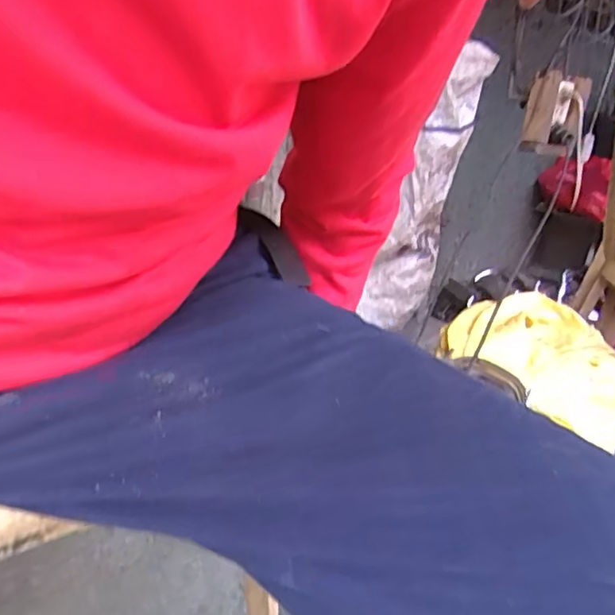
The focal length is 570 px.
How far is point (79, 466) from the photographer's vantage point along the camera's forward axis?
0.281m

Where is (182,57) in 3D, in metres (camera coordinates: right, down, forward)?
(-0.041, -0.081, 0.191)

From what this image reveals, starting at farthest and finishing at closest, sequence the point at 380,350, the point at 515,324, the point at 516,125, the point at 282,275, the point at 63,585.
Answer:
the point at 516,125 > the point at 515,324 > the point at 63,585 > the point at 282,275 > the point at 380,350

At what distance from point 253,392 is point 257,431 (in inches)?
0.95

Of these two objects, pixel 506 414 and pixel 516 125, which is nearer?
pixel 506 414

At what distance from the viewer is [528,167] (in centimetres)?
193.1

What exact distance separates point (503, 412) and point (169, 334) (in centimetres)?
18.8

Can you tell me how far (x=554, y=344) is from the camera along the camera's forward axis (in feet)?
3.836

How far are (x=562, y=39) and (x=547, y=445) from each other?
43.60 inches

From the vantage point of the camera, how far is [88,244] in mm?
243

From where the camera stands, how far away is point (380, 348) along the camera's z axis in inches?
12.54

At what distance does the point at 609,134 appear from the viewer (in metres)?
1.260

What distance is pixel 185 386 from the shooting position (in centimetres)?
30.7

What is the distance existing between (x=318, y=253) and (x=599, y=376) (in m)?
0.880

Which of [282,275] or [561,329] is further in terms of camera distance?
[561,329]

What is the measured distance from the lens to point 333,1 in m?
0.205

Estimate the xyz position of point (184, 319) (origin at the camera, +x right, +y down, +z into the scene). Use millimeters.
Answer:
(-72, 7, 341)

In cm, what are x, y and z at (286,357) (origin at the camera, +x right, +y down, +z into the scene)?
(-1.1, 2.8, 31.3)

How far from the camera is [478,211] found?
185.8 cm

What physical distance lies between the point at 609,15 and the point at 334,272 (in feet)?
3.476

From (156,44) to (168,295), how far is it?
15.4 cm

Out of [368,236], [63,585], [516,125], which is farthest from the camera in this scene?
[516,125]
